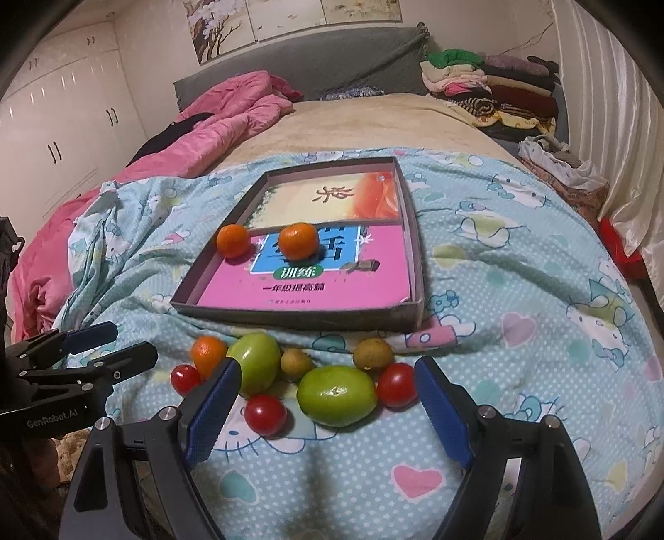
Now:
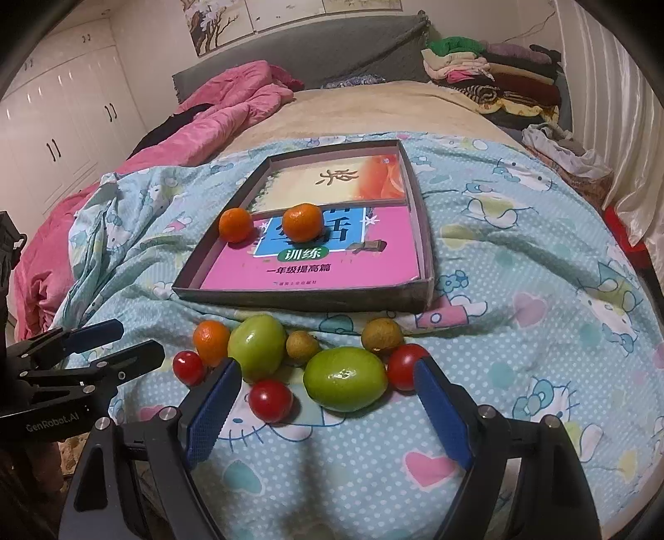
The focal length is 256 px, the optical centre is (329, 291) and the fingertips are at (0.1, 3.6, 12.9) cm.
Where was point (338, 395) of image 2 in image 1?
[330, 410]
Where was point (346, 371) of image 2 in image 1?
[337, 389]
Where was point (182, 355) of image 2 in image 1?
[180, 369]
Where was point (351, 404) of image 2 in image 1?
[342, 419]
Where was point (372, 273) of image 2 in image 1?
[364, 293]
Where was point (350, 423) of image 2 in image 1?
[341, 437]
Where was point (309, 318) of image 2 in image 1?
[303, 336]
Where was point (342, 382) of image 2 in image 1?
[334, 399]
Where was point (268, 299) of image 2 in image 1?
[264, 317]
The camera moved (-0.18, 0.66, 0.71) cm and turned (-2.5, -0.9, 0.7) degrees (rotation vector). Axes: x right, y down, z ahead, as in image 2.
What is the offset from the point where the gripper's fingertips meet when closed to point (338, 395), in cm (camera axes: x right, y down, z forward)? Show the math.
Match in image 1: (330, 410)
Lens distortion: small
With the camera's turn undone = (330, 410) rotated by (2.5, 0.9, -0.7) degrees = (335, 397)
Shift in x = 335 - 338 = -3 px, too small to triangulate
Estimated depth ≈ 14.2 cm
Right of the camera ≈ 0.6 cm
Down from the camera ≈ 6.1 cm
Offset = (right, down, depth) - fingertips = (0.6, 6.1, 14.2) - (0.1, 3.6, 12.9) = (0.5, 2.5, 1.3) cm
Between the fingers? no
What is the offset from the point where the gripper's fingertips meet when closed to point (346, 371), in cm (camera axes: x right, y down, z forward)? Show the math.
Match in image 1: (337, 389)
Lens distortion: small
With the camera's turn undone = (337, 389) rotated by (2.5, 0.9, -0.7) degrees = (342, 376)
Shift in y = 376 - 371 = 5 px, too small to triangulate
Estimated depth ≈ 14.6 cm
Right of the camera ≈ 1.0 cm
Down from the camera ≈ 4.8 cm
Offset = (right, down, depth) - fingertips = (1.0, 4.8, 14.6) - (0.1, 3.6, 12.9) = (0.9, 1.2, 1.7) cm
Between the fingers? maybe
